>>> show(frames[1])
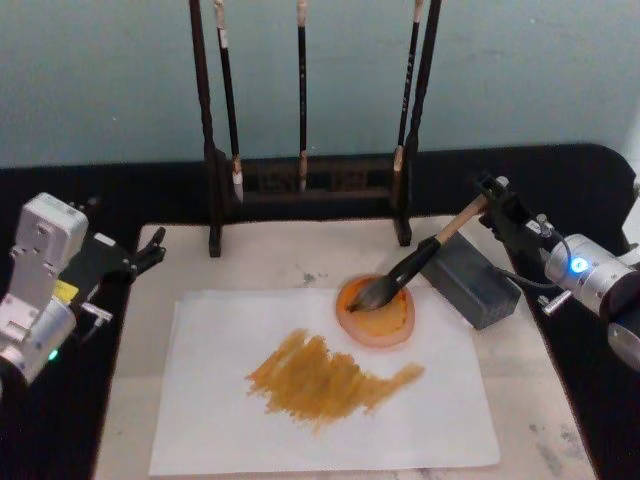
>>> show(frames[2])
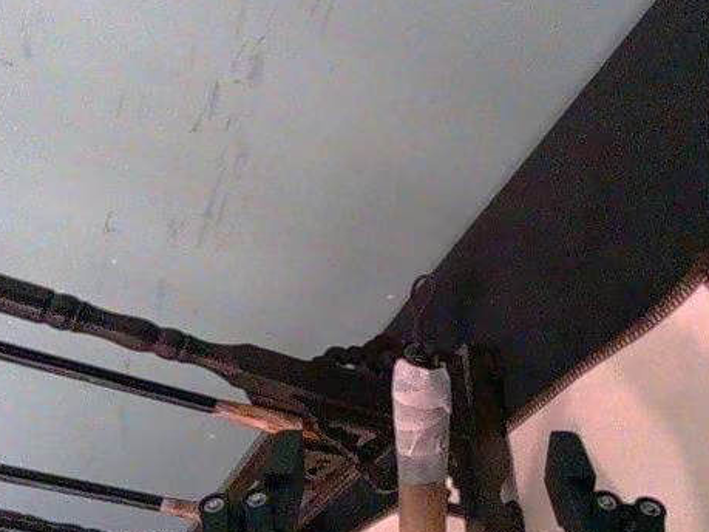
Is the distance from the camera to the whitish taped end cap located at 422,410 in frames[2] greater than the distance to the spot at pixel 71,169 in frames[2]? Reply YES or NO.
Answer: NO
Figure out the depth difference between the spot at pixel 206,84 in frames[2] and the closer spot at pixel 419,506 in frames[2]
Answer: 199 millimetres
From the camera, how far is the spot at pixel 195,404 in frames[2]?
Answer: 255 millimetres
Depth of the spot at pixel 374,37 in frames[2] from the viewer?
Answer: 317 millimetres
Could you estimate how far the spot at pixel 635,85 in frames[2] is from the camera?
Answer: 277 millimetres
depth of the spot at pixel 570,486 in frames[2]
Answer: 143 millimetres
